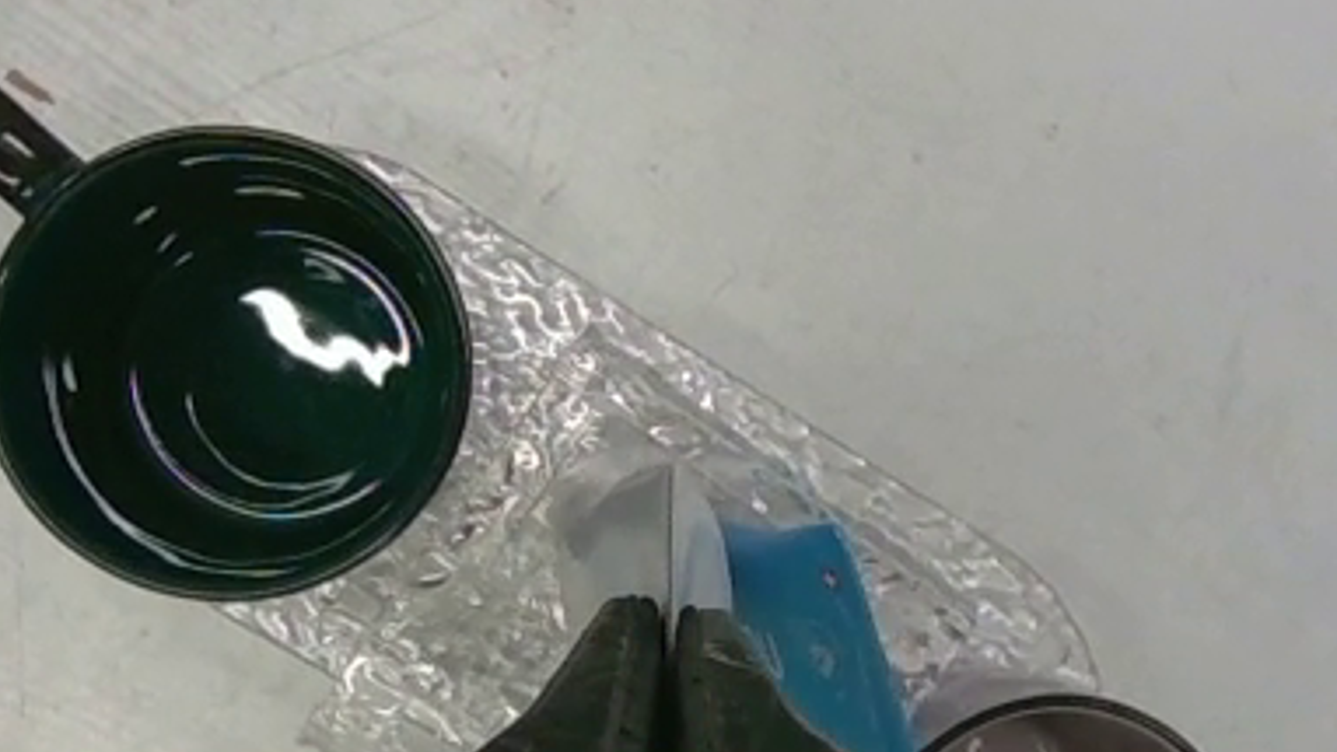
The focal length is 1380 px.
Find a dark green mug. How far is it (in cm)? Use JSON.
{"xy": [225, 337], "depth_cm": 32.9}
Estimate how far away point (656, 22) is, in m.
0.356
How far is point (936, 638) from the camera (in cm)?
37.0
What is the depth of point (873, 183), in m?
0.367
